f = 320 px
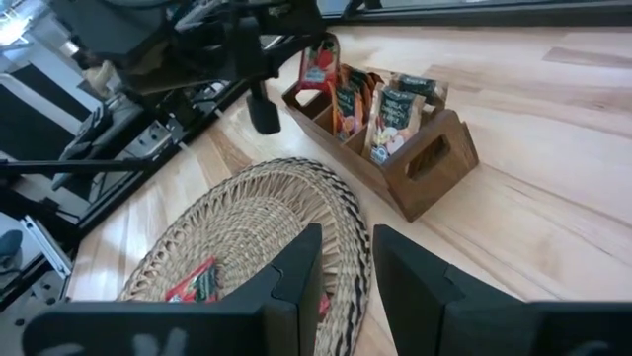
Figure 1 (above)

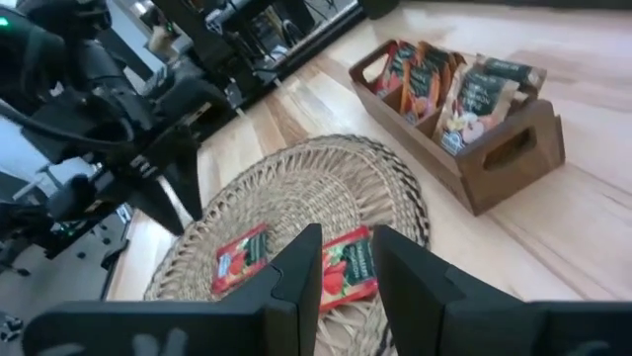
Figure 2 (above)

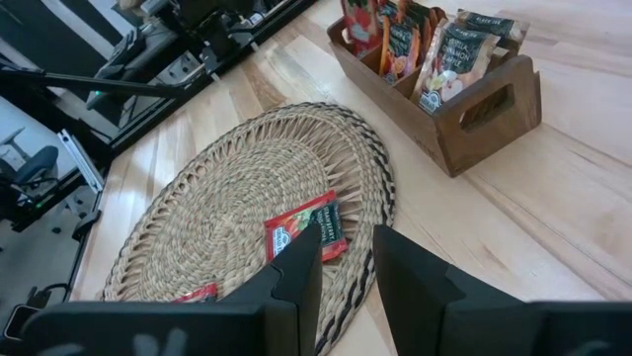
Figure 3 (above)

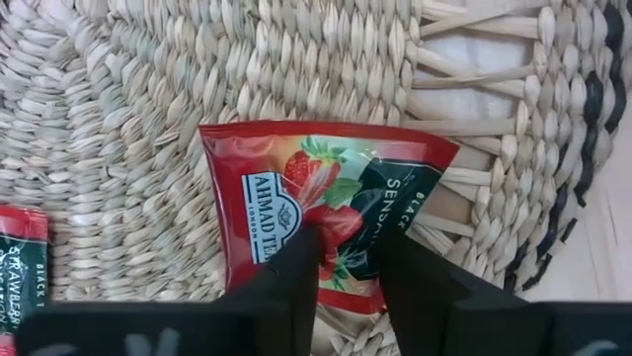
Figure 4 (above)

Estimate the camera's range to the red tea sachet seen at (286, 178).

Maybe 8.9 centimetres.

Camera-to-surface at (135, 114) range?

It's roughly 10.9 centimetres from the lens.

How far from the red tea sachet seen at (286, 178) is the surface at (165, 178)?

About 4.8 centimetres.

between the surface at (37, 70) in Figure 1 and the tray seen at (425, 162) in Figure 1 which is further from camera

It would be the surface at (37, 70) in Figure 1.

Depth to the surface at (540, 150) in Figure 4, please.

Roughly 9.1 centimetres.

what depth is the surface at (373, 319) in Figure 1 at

That's 22.5 centimetres.

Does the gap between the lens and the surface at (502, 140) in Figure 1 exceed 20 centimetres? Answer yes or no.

Yes

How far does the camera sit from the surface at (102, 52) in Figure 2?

30.4 centimetres, roughly.

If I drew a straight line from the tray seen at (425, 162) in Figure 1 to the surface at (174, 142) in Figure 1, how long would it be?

61.2 centimetres

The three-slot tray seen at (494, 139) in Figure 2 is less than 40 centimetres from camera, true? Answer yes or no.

Yes

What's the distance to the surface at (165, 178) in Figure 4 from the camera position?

It's about 11.0 centimetres away.

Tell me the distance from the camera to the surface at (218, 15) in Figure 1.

Looks like 28.0 centimetres.

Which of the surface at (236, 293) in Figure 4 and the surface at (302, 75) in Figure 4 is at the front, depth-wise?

That's the surface at (236, 293) in Figure 4.

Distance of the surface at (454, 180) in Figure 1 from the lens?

About 25.9 centimetres.

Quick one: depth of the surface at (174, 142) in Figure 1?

Around 70.6 centimetres.

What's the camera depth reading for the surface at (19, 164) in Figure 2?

Approximately 292.0 centimetres.

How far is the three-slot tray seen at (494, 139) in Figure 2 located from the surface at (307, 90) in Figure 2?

The distance is about 44.0 centimetres.

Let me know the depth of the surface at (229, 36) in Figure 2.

Somewhere near 66.0 centimetres.

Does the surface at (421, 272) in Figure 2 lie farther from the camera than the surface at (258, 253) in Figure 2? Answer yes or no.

No

